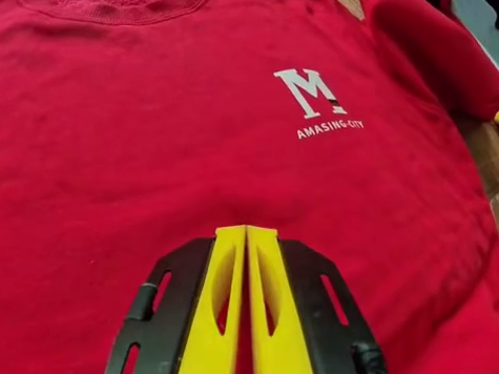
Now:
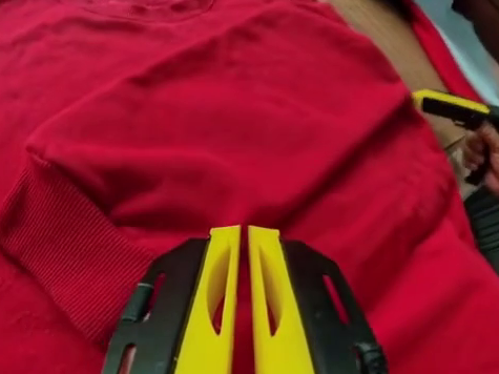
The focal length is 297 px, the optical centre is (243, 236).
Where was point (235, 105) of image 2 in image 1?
[205, 133]
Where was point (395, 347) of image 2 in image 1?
out of view
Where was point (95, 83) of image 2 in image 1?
[26, 105]
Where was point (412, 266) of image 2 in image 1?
[432, 352]
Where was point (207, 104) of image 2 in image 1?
[163, 132]
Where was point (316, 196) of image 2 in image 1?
hidden
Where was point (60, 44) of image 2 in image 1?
[3, 56]
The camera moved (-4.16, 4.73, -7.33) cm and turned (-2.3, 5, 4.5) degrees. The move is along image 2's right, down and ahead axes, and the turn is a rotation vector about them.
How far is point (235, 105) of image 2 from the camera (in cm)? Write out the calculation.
Match in image 1: (205, 133)
Lens distortion: too large to triangulate
Depth by eye ~ 26.2 cm
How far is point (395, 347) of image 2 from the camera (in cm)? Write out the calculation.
Match in image 1: out of view, so can't triangulate
Depth by eye ~ 26.7 cm
